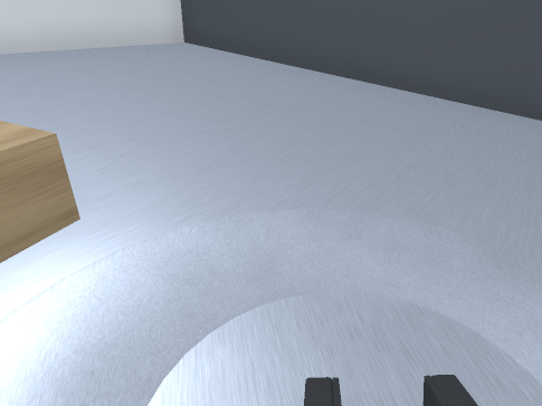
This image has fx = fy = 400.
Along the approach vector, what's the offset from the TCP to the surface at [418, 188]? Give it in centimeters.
Around 17.7 centimeters
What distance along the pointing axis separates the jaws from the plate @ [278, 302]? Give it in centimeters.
Around 4.6 centimeters
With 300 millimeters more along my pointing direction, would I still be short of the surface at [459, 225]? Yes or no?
No
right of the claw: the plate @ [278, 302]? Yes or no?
No
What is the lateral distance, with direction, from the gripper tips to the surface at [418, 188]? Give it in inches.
Right 2.1 inches
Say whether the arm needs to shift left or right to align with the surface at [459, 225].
Right
